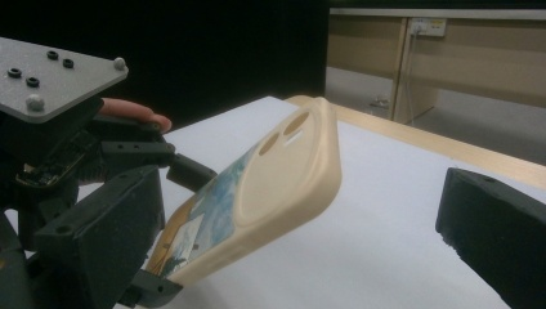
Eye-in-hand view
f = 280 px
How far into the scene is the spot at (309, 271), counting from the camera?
Somewhere near 25.0 cm.
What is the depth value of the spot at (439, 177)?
35.2 cm.
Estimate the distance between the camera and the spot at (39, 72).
12.0 cm.
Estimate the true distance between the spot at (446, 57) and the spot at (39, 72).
Just about 171.3 cm.
